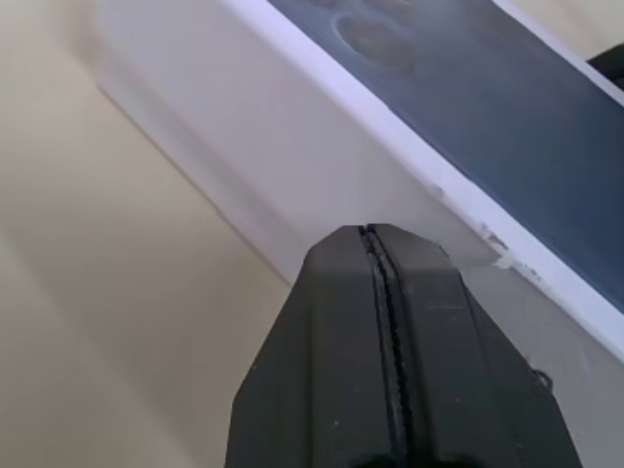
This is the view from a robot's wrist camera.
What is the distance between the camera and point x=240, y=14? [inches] 4.0
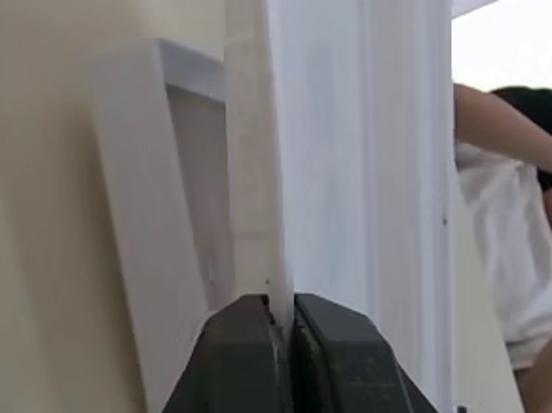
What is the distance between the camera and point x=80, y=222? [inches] 7.7
